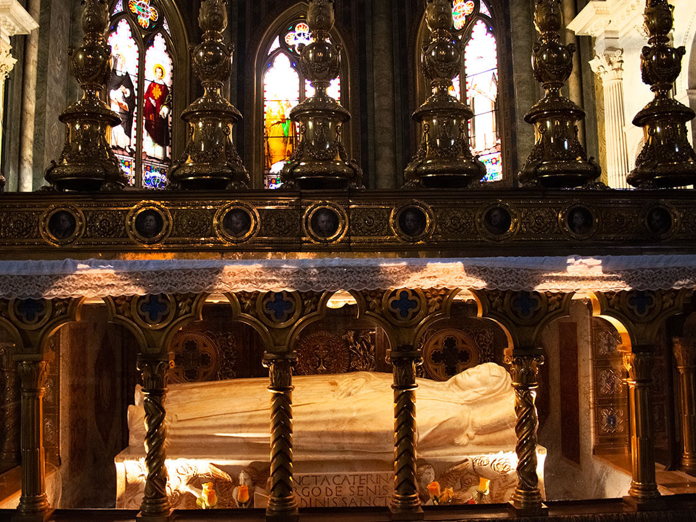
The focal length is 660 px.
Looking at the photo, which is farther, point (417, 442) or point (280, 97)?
point (280, 97)

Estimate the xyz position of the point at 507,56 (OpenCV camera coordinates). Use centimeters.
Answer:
(263, -338, 1097)

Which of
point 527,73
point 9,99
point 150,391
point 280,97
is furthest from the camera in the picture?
point 280,97

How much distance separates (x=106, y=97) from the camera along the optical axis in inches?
411

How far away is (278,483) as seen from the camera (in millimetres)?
2816

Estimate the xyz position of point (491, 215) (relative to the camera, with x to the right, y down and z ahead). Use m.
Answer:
(0.65, -0.21, 3.01)

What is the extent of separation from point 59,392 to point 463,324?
9.42 feet

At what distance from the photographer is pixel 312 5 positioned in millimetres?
3206

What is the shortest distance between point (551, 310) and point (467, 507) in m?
0.96

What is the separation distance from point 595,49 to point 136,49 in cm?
750

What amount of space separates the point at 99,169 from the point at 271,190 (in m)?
0.83

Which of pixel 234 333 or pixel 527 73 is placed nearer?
pixel 234 333

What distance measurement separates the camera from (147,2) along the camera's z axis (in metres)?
11.7

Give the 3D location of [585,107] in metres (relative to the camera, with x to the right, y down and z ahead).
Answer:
(3.32, -2.15, 9.31)

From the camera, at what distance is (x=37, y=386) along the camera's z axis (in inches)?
112

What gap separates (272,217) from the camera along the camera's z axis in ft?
9.70

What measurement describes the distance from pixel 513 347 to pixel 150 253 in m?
1.67

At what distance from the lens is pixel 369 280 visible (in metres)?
2.76

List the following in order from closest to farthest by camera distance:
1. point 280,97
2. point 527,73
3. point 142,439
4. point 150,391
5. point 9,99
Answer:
1. point 150,391
2. point 142,439
3. point 9,99
4. point 527,73
5. point 280,97

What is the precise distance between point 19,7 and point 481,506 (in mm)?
7935

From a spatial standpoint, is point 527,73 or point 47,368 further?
point 527,73

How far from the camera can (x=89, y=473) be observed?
405cm

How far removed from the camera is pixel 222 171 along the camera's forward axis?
306 cm
